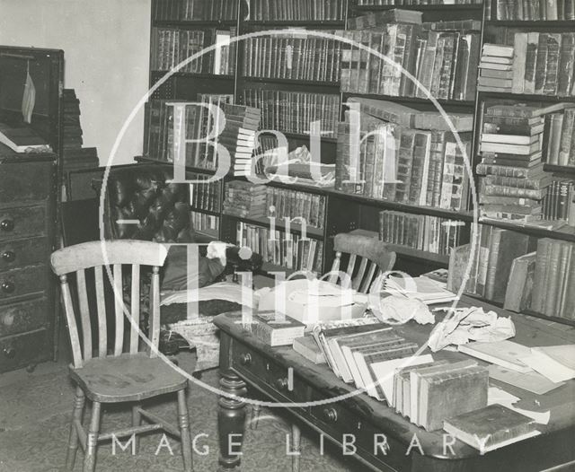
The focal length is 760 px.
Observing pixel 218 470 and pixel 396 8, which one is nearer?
pixel 218 470

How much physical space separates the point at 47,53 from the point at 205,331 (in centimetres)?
156

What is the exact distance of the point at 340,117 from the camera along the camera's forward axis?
4.14 m

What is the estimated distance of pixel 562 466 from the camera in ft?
6.25

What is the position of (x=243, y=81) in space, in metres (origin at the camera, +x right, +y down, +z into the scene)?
(-0.27, -0.97, 4.77)

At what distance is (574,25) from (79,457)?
279 cm

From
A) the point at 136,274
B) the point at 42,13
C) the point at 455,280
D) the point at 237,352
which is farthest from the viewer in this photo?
the point at 42,13

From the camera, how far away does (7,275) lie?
3727mm

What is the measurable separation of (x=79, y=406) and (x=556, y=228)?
7.01 feet

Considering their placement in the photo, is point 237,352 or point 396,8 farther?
point 396,8

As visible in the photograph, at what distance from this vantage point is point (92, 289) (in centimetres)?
404

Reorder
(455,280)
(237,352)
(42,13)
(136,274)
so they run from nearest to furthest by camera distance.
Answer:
(237,352)
(136,274)
(455,280)
(42,13)

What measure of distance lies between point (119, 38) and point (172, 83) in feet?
1.49

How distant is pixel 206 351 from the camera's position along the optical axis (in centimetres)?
364

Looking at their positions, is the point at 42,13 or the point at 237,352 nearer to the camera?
the point at 237,352

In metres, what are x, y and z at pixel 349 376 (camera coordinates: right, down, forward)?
(0.16, 0.37, 1.98)

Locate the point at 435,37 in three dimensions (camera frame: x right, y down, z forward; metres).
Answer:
(0.71, -0.96, 3.67)

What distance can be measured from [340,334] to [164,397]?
182 centimetres

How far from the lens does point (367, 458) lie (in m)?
1.92

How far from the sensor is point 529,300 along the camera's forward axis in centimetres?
351

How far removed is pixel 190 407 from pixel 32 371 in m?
0.94

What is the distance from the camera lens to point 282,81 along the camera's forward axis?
443 centimetres

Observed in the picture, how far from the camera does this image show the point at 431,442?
1.68 meters
